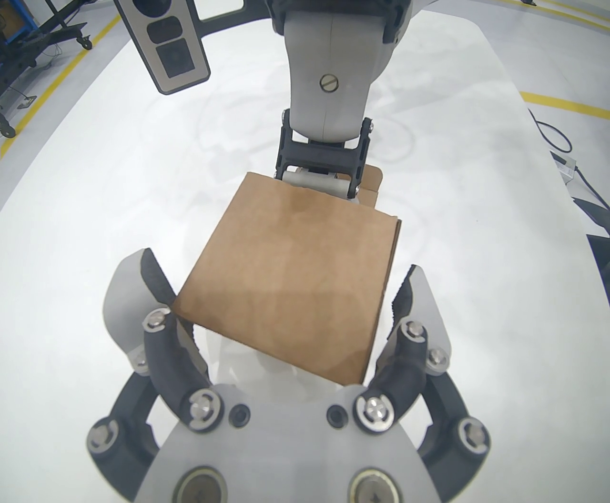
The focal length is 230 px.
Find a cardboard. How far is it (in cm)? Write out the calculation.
Pixel: (289, 276)
Opposite edges: (221, 218), (385, 288)
Apparent size = √((385 − 221)² + (288 − 218)²) = 178 px
True size ≈ 7.9 cm
Distance from the camera = focal length × true size ÷ apparent size = 230 × 7.9 ÷ 178 = 10.2 cm
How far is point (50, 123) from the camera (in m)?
1.23
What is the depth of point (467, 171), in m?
0.23
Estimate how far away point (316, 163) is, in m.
0.13
